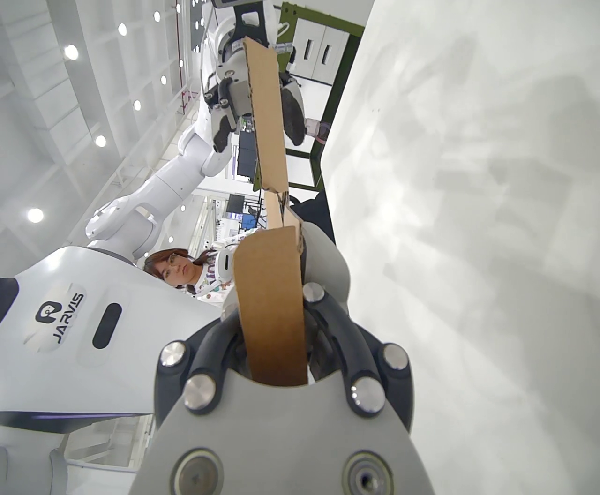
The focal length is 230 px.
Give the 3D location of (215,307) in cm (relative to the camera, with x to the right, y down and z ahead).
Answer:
(-19.4, 17.4, 51.3)

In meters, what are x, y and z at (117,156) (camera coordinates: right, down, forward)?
(-3.767, -1.583, 4.442)

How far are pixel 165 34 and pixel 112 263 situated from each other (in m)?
6.718

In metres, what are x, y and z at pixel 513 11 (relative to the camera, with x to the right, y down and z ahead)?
(0.177, -0.182, 0.158)

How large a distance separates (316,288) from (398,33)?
0.424m

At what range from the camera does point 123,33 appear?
3.750 metres

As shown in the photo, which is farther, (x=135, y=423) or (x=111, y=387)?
(x=135, y=423)

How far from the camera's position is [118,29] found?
143.32 inches

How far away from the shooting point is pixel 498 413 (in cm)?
14.7

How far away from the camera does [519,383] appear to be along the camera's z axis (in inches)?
5.42

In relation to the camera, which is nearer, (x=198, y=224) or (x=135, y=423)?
(x=135, y=423)

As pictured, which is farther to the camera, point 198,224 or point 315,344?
point 198,224

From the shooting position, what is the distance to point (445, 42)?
0.765 feet

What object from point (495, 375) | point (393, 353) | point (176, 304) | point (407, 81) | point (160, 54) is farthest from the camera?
point (160, 54)

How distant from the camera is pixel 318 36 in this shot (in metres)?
1.182

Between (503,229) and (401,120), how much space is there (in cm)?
21.1

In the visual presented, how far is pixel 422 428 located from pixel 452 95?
35.1cm

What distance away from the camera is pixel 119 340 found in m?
0.328

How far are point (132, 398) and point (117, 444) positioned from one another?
568.3 centimetres

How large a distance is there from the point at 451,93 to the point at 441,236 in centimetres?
15.0

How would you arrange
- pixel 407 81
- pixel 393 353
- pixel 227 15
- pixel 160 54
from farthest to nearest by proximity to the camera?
pixel 160 54 → pixel 407 81 → pixel 227 15 → pixel 393 353

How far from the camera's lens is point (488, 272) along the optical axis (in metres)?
0.173

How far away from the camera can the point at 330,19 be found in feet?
2.039
